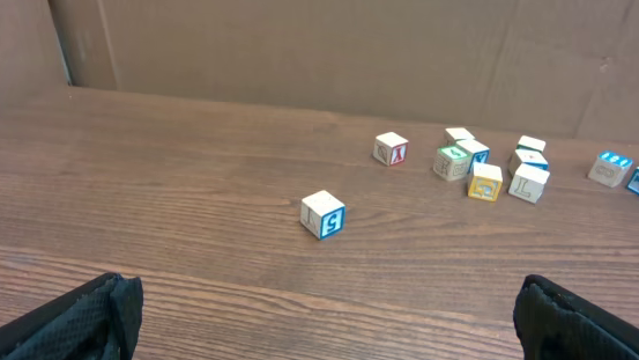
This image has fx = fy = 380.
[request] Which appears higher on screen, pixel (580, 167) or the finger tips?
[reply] Pixel (580, 167)
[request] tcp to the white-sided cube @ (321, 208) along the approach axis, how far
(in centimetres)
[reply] 22.3 centimetres
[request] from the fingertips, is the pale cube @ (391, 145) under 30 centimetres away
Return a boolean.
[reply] False
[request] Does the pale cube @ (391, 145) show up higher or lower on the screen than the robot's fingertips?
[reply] Higher
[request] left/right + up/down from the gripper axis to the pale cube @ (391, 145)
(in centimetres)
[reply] 9.5 centimetres to the right and 11.4 centimetres down
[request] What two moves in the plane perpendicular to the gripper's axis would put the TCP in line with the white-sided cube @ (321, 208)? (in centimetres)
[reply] 0.7 centimetres to the right and 11.9 centimetres down
